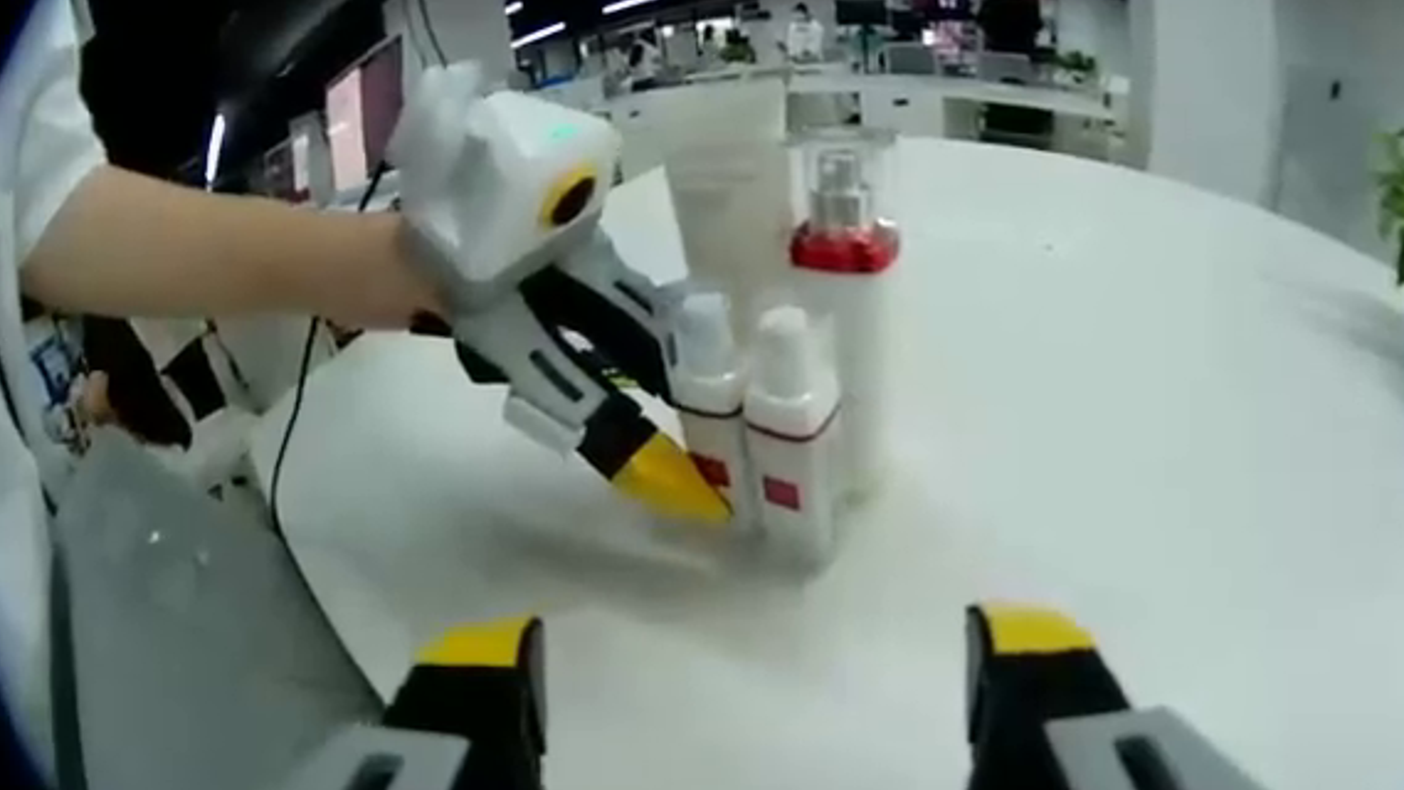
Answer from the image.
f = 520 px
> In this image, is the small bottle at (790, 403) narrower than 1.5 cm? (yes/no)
no
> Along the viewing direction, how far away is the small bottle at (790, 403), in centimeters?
The small bottle at (790, 403) sits about 16.4 cm away.
